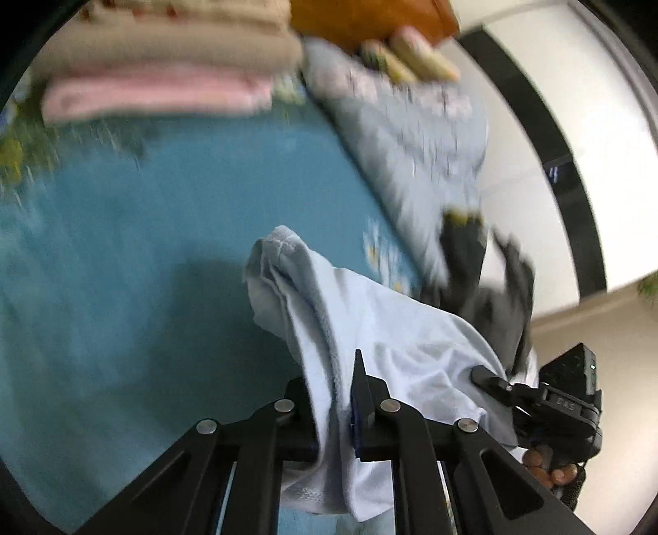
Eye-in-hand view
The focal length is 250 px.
camera range to the spot at (x=167, y=266) (inches)	8
range the spot at (x=143, y=342) to the spot at (x=525, y=205) (inches)	74
depth of the spot at (x=525, y=205) (inches)	49
